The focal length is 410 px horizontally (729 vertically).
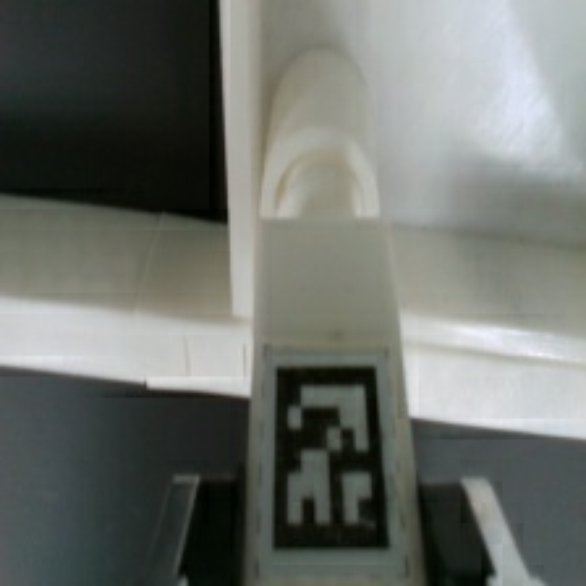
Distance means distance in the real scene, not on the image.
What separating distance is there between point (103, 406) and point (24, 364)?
6.2 cm

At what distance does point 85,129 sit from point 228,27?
73 millimetres

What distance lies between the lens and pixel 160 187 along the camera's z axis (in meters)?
0.151

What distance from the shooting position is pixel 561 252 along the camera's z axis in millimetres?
147

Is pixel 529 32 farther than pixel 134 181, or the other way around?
pixel 134 181

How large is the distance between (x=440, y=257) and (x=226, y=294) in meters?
0.074

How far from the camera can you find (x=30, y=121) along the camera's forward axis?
14.3 centimetres

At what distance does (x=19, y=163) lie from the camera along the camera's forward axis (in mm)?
150

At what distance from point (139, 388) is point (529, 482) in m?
0.197

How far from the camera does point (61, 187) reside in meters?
0.154

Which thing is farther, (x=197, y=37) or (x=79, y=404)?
(x=79, y=404)

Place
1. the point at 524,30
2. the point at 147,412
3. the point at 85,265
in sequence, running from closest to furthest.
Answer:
the point at 524,30 < the point at 85,265 < the point at 147,412

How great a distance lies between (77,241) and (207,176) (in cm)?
4.8

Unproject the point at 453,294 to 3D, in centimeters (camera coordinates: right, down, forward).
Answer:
(5.1, 0.1, 13.6)

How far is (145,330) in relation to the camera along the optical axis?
138 millimetres

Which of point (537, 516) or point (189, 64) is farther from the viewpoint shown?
point (537, 516)

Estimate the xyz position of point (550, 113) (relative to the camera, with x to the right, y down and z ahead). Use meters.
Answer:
(0.080, -0.031, 0.131)

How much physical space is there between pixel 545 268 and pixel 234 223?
0.107 meters

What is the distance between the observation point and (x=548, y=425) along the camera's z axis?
0.145 meters

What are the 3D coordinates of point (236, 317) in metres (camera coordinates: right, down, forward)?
(-0.020, 0.006, 0.136)

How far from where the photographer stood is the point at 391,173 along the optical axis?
5.61 inches

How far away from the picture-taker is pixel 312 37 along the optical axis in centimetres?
12.5

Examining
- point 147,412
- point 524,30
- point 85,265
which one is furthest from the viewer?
point 147,412
